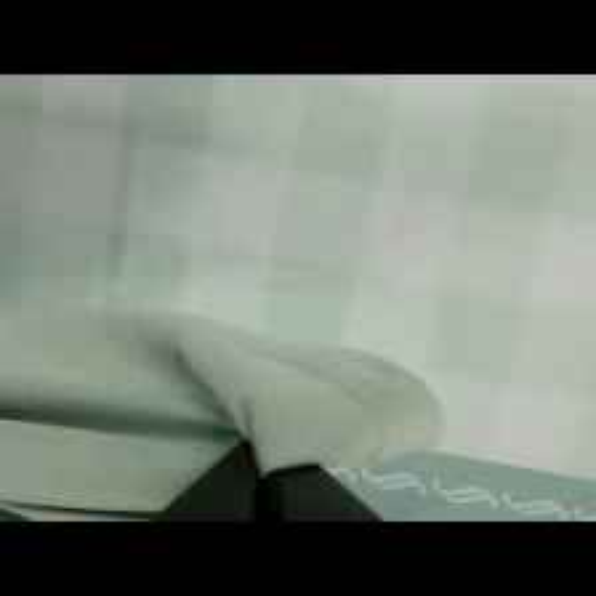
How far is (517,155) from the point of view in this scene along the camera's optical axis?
0.277m

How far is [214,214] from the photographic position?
0.943 ft

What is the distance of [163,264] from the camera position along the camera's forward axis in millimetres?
291

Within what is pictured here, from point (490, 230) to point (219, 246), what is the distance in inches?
4.97

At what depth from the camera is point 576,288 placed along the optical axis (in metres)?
0.284

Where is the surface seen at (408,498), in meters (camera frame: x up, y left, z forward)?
(-0.083, -0.075, 0.303)

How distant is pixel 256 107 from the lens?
0.909ft

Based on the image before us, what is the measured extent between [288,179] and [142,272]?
0.269ft

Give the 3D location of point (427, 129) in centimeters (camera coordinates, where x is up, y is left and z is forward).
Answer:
(9.2, -7.7, 27.7)

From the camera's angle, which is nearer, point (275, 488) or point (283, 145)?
point (275, 488)

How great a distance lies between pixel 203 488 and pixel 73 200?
7.37 inches

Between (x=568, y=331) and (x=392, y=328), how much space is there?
8.1 cm

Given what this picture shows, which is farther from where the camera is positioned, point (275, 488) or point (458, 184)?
point (458, 184)

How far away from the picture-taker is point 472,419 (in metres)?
0.296

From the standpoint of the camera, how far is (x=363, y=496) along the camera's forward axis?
0.996 feet

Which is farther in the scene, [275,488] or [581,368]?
[581,368]

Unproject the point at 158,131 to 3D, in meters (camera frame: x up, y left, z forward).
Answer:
(0.092, 0.046, 0.281)

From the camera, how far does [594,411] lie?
11.50 inches

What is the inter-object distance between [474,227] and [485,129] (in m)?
0.044

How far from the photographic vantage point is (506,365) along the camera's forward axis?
0.955 feet

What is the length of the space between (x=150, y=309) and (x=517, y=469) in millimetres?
194
